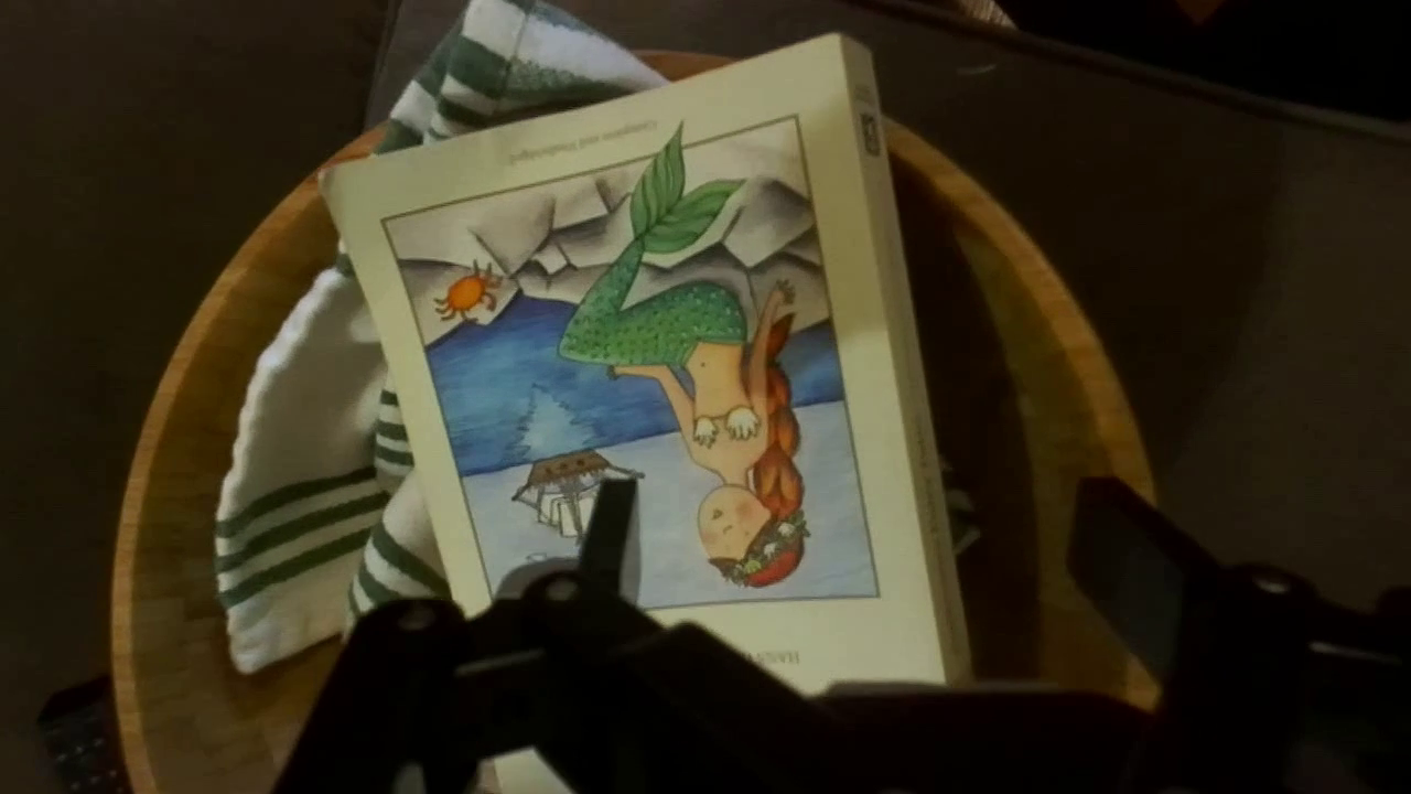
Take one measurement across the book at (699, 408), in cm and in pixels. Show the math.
Real span ≈ 13.2 cm
Edges: (419, 483), (918, 351)
Span in pixels = sqrt((918 - 419)^2 + (483 - 351)^2) = 516 px
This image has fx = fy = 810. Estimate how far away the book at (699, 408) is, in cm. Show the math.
Distance = focal length * real span / span in pixels = 810 * 13.2 / 516 = 20.7 cm
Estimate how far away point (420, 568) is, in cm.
24.3
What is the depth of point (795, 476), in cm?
19.2
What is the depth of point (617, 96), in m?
0.207
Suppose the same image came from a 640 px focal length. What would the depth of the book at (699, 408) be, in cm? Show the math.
Distance = focal length * real span / span in pixels = 640 * 13.2 / 516 = 16.4 cm
